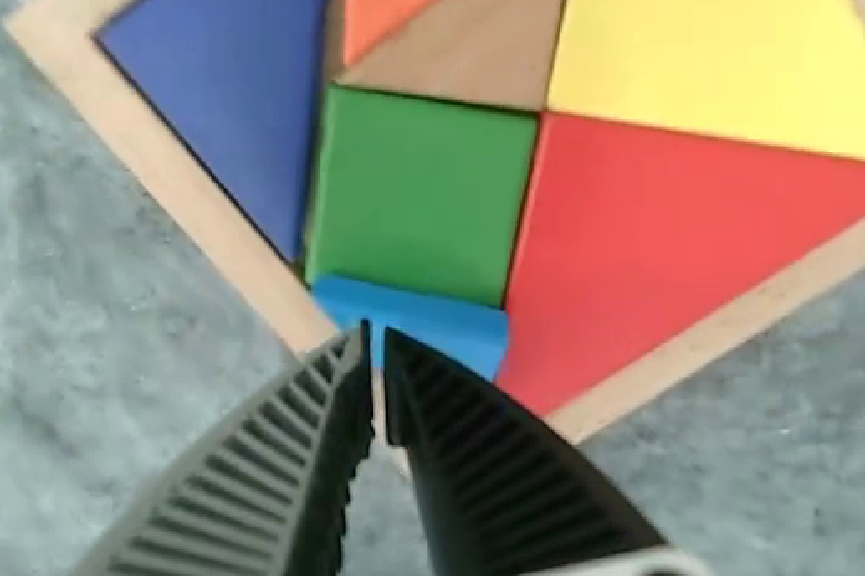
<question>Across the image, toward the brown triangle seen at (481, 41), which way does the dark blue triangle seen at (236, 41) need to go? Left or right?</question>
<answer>Right.</answer>
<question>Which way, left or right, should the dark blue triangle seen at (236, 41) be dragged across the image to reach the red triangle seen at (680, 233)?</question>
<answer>Right.</answer>
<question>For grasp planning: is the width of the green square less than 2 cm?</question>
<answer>No.</answer>
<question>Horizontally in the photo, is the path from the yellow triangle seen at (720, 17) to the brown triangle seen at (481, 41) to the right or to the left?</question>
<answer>Left.</answer>
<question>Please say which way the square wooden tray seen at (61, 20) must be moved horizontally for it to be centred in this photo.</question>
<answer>Right.</answer>
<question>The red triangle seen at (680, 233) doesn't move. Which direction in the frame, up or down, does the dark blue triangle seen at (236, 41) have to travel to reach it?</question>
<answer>Down.</answer>
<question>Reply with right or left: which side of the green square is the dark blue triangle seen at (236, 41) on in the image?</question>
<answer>Left.</answer>
